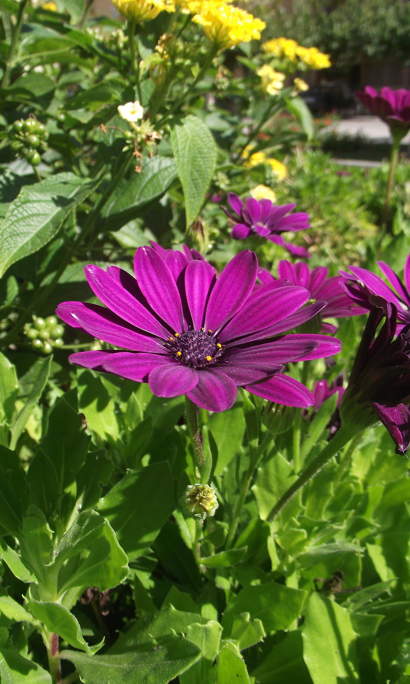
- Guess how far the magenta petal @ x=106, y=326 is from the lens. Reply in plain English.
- That's 0.163 metres.
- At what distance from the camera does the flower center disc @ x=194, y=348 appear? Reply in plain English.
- It's roughly 0.182 metres from the lens.
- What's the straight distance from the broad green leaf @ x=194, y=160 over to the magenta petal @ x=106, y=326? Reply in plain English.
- Around 0.089 metres, point to point.
